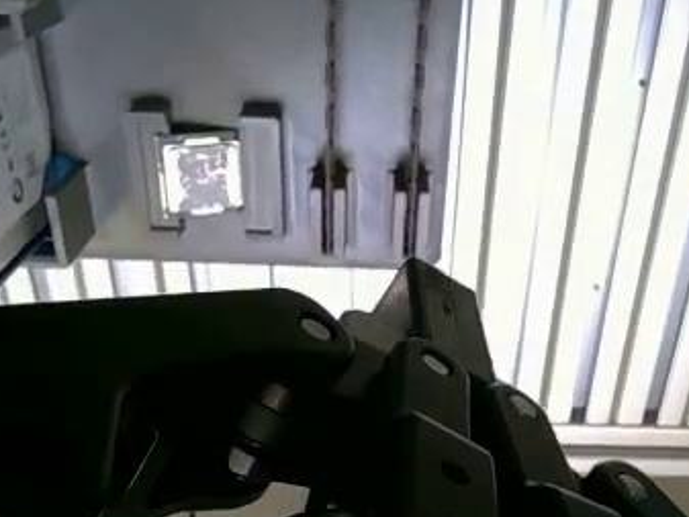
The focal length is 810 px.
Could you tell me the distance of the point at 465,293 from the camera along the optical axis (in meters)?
0.156

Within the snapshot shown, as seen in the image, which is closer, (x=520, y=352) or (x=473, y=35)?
(x=473, y=35)

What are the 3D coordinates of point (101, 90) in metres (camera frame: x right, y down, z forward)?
(-0.101, -0.069, 0.352)

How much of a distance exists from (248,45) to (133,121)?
57 mm

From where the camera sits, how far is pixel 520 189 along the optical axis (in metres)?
0.370

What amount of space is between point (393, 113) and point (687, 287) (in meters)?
0.170

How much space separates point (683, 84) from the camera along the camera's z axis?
1.128 feet

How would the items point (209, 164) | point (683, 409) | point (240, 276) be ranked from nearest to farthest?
point (209, 164) < point (240, 276) < point (683, 409)

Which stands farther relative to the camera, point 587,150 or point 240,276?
point 240,276

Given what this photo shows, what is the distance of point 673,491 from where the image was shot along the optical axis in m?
0.450

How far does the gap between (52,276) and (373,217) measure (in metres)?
0.161

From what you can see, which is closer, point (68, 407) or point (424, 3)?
point (68, 407)

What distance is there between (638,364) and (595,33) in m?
0.171

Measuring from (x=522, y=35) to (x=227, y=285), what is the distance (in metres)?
0.177

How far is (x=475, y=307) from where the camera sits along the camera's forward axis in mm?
152

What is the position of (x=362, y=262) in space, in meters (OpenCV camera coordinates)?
(0.009, 0.003, 0.381)

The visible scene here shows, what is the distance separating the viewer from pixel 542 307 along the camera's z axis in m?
0.397

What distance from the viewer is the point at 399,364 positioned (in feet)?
0.371

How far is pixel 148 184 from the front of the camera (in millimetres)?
363

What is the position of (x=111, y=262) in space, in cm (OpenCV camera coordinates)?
(-11.1, 0.3, 39.6)

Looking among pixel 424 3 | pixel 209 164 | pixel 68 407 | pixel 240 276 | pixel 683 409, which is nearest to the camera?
pixel 68 407

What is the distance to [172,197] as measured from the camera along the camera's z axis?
0.362m
